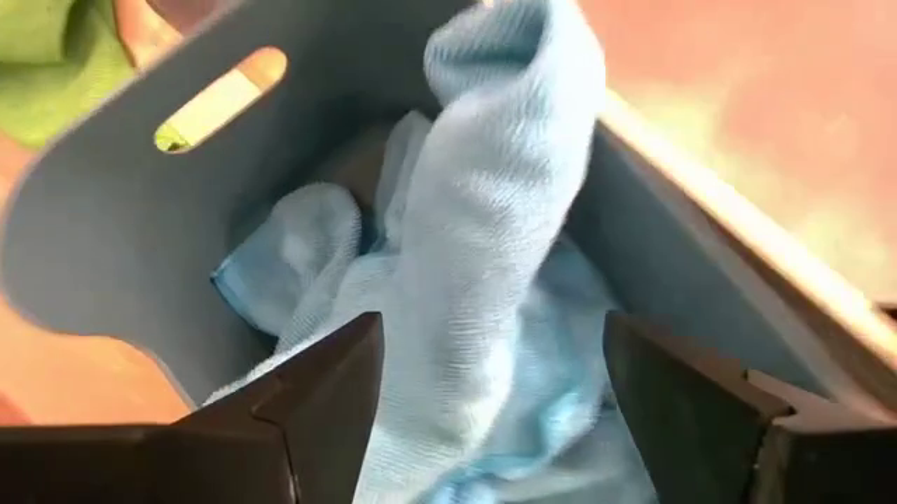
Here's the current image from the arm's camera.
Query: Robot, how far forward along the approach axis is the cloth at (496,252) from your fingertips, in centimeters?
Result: 1.9 cm.
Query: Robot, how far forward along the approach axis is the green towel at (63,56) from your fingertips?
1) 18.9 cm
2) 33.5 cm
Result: 1)
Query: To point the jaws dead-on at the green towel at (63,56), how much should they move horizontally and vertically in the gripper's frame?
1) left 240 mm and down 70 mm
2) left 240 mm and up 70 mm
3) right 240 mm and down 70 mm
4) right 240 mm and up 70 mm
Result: 2)
